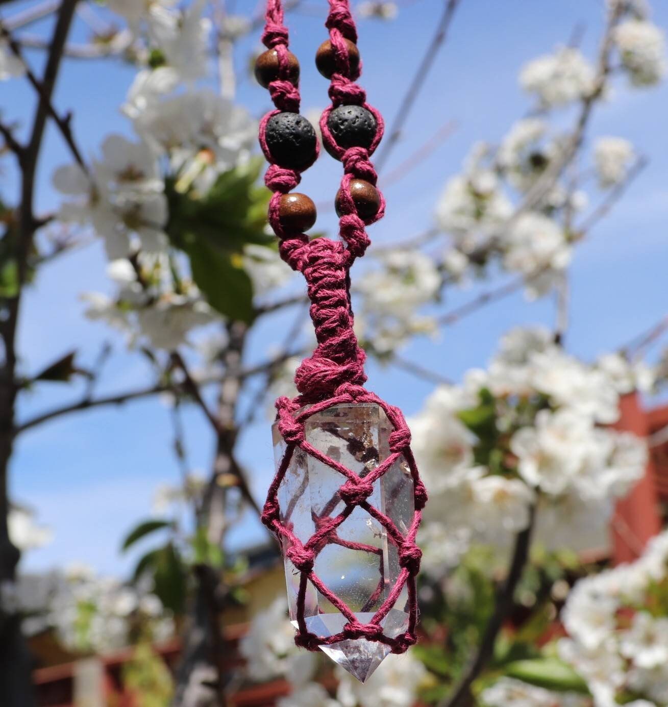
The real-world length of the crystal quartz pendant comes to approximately 4 centimeters.
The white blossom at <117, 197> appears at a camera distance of 32 centimeters.
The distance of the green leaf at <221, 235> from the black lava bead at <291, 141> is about 13 centimeters.
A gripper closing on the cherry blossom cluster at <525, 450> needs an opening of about 9 centimeters.
